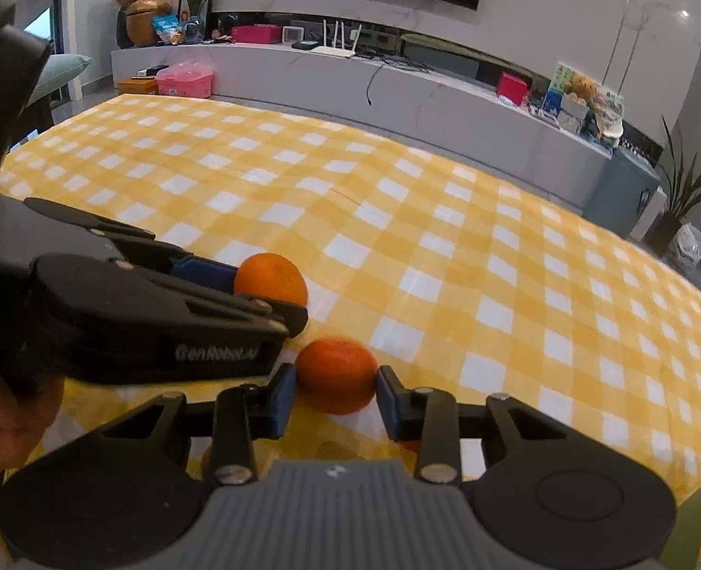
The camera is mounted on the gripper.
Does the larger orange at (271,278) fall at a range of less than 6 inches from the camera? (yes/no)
no
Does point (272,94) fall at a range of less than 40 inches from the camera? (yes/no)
no
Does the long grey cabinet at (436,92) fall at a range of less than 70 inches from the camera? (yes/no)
yes
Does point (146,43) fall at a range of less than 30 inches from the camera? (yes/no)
no
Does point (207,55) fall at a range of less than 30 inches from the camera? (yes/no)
no
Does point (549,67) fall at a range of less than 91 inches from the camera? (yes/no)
yes
